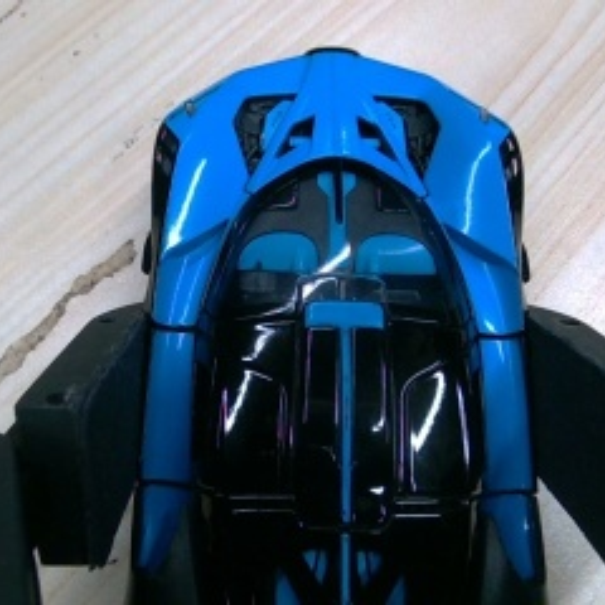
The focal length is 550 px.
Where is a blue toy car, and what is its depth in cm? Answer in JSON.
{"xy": [336, 482], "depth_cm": 7.2}
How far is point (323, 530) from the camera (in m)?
0.071
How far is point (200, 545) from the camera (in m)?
0.072
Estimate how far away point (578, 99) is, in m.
0.131
